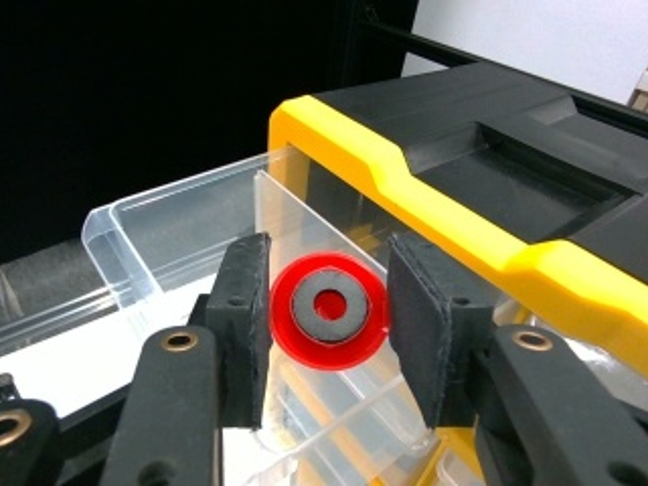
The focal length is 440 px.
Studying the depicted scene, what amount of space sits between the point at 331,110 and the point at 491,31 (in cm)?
132.4

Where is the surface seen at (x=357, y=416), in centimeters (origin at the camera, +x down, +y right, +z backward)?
(3.7, 0.7, -9.5)

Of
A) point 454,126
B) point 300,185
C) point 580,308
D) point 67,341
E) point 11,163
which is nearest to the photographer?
point 580,308

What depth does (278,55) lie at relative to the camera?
1.434 m

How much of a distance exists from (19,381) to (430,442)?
1.312 ft

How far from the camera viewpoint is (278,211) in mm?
197

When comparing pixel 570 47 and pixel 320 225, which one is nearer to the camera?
pixel 320 225

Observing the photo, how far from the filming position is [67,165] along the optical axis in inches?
48.27

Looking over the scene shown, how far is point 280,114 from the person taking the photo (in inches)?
7.86

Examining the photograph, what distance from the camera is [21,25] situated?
0.957 meters

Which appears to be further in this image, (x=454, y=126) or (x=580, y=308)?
(x=454, y=126)

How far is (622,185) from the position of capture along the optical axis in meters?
0.166

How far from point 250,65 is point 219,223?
132.6 cm

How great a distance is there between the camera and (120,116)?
123.2 cm

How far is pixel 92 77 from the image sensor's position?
1121mm

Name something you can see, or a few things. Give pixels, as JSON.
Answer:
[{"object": "small red disc", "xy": [329, 310]}]

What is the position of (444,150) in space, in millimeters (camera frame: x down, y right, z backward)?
(-38, 50, -187)

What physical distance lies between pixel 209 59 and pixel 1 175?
26.32 inches
